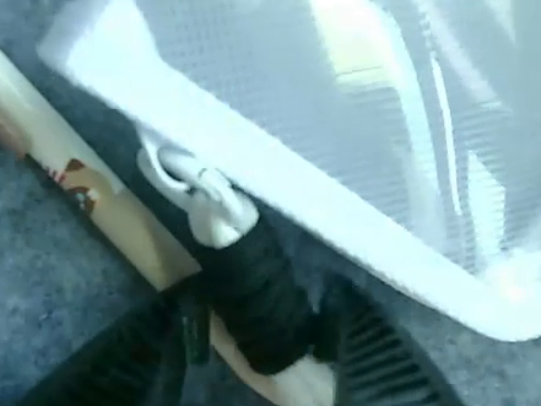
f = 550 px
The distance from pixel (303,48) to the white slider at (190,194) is 4.5 cm.
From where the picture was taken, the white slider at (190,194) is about 11.0 cm away.
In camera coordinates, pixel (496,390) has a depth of 14.4 cm.
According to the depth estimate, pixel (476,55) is 13.4 cm from the camera.
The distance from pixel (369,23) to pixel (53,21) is 7.3 cm.
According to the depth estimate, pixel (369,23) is 13.0 cm from the camera.
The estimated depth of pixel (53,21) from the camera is 12.3 cm.
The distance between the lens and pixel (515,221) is 13.9 cm.
